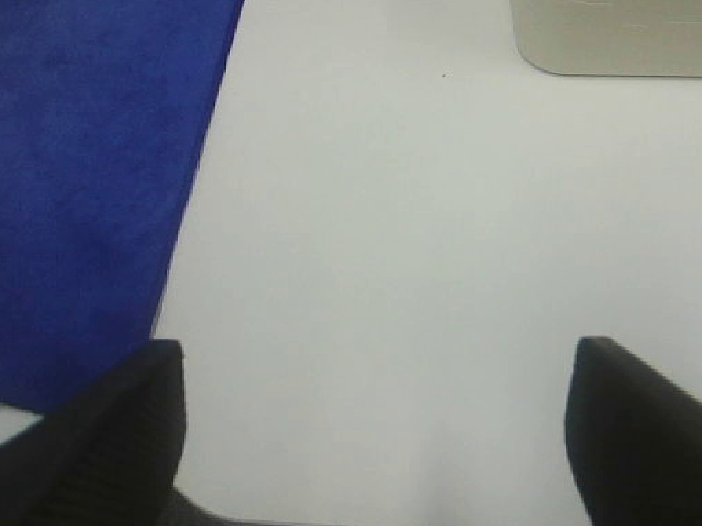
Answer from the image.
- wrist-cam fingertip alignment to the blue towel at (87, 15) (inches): left by 7.4, up by 1.0
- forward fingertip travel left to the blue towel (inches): 15.4
